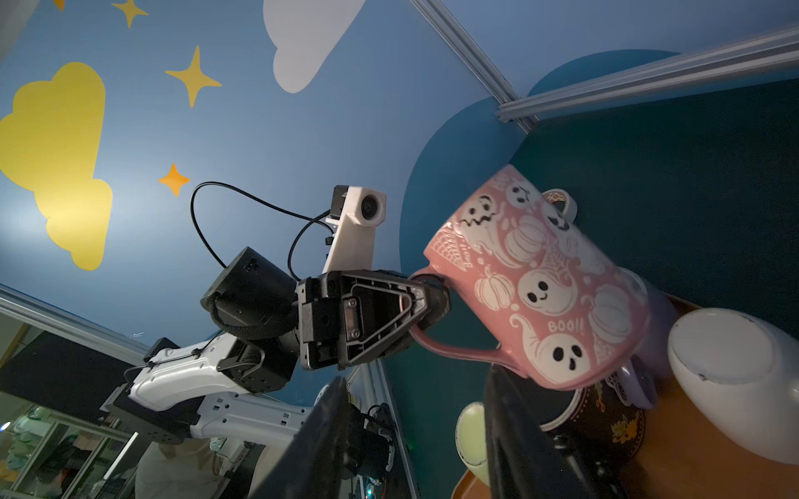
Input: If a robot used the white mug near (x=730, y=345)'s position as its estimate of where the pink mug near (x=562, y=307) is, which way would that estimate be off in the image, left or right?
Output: Right.
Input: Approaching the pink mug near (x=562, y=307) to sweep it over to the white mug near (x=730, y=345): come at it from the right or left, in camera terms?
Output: Left.
